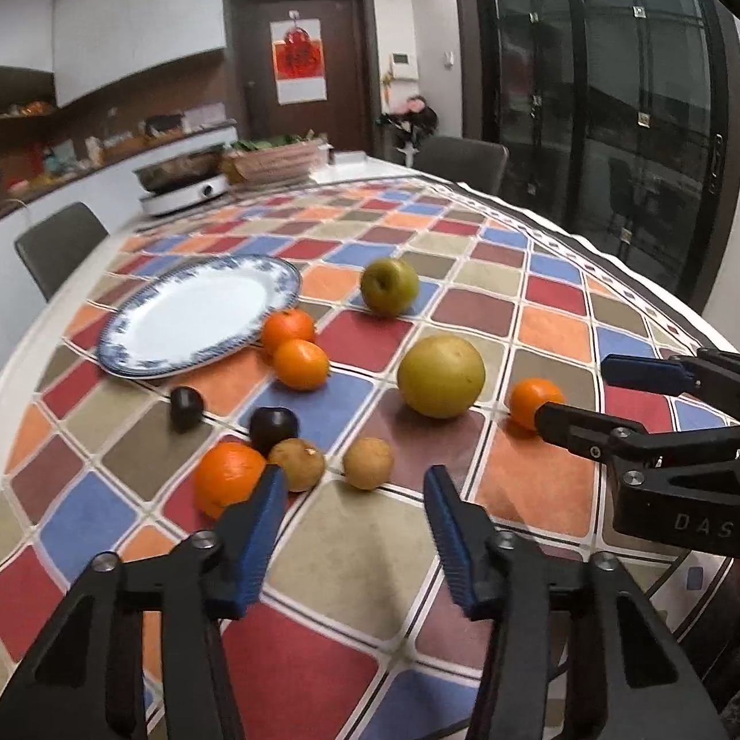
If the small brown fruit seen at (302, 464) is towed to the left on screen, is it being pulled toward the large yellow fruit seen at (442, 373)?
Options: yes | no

no

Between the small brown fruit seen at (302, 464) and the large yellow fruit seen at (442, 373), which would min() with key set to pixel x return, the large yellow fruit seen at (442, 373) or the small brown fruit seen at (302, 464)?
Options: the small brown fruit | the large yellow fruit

the small brown fruit

